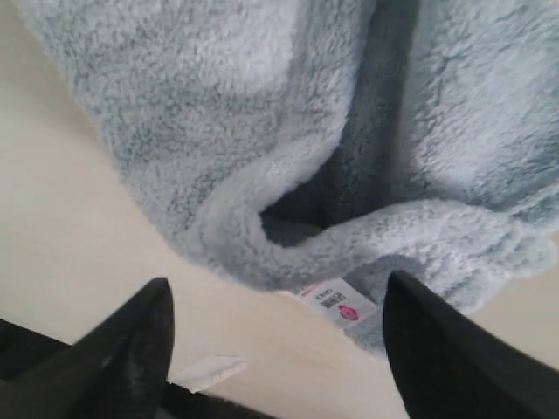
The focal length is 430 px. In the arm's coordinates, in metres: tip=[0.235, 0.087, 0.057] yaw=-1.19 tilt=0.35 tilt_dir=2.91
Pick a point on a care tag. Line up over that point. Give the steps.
Care tag: pixel (336, 305)
Spot straight below the gripper: (283, 276)
Gap right in the picture ≈ 0.019 m
Gap up in the picture ≈ -0.051 m
Picture right, in the arm's axes = (cos(yaw), sin(yaw)) = (cos(-1.19), sin(-1.19)) = (0.372, -0.928)
Picture up, in the arm's axes = (-sin(yaw), cos(yaw)) = (0.928, 0.372)
Move = gap right · picture right + gap up · picture up = 0.019 · (0.372, -0.928) + (-0.051) · (0.928, 0.372) = (-0.040, -0.037) m
Goal = tip + move = (0.235, 0.087) + (-0.040, -0.037) = (0.195, 0.050) m
Distance to move = √((-0.040)² + (-0.037)²) = 0.054 m
Already lined up (within 0.02 m)? 0.054 ≥ 0.02, so no
